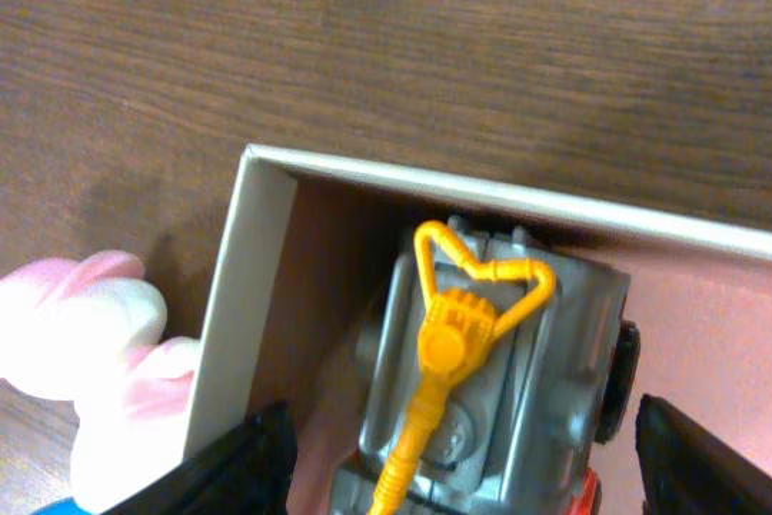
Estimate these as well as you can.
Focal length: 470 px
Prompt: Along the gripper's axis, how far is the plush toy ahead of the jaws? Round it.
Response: 6 centimetres

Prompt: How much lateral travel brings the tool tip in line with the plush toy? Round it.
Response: left: 13 centimetres

